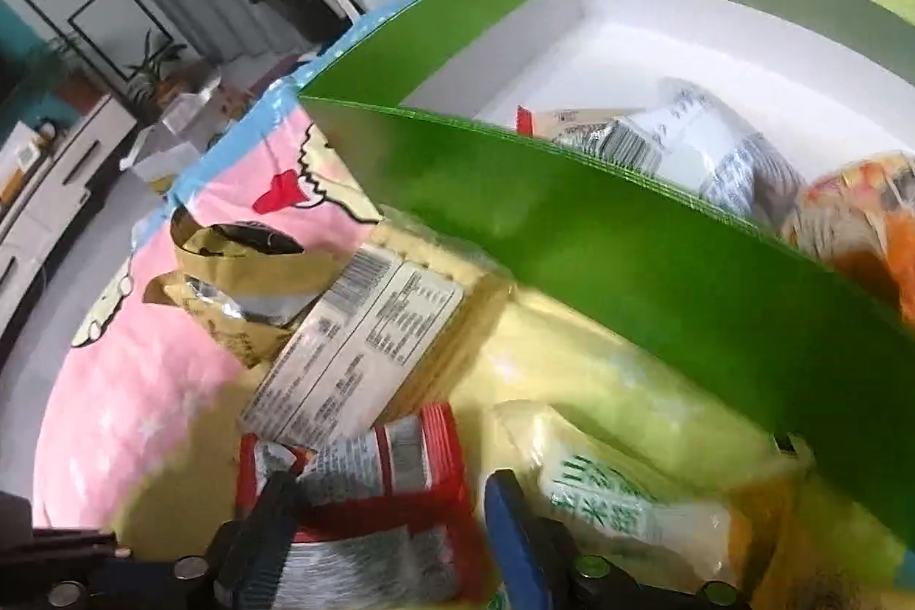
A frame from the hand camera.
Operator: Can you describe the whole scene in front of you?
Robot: Several packaged snacks lie on a colourful cartoon-patterned fabric surface, next to an open green box with a white inside that already holds a few packets. Dark gripper fingers reach in from the bottom edge, near a red and silver packet. In the background there is a room with a pale cabinet, a plant and a grey floor.
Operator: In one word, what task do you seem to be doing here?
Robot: Packing
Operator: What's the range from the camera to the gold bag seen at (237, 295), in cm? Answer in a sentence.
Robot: The gold bag seen at (237, 295) appears at a camera distance of 15.1 centimetres.
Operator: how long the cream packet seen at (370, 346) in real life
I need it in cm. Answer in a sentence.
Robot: The real-world length of the cream packet seen at (370, 346) comes to approximately 8.5 centimetres.
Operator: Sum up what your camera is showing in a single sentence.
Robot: A gripper is held over wrapped snacks on a pink and yellow patterned fabric, beside an open green box with more packets in it.
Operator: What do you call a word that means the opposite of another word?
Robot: An antonym
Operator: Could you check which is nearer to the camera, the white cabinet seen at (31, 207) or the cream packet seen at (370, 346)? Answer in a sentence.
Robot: Comparing the white cabinet seen at (31, 207) with the cream packet seen at (370, 346), the nearer to the camera is the cream packet.
